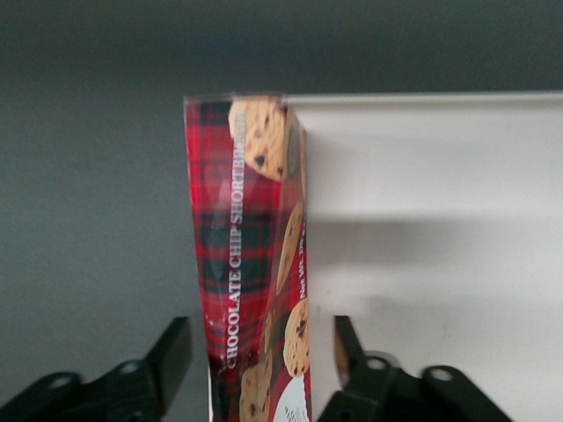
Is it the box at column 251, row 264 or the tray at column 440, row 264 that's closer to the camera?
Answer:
the box
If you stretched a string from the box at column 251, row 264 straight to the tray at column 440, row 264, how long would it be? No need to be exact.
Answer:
0.14 meters
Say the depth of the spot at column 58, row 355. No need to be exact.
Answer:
0.23 meters
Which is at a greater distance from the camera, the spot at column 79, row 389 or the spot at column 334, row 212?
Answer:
the spot at column 334, row 212
